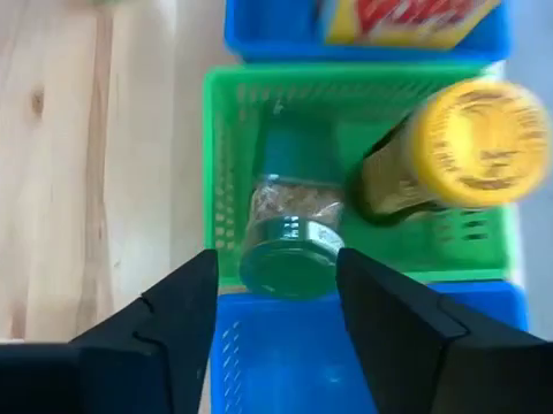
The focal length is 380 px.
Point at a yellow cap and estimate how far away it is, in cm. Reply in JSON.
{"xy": [455, 155], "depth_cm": 13.5}
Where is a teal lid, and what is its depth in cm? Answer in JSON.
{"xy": [286, 230], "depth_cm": 14.9}
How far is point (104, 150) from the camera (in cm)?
24.8
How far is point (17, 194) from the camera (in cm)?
24.3
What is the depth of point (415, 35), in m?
0.194
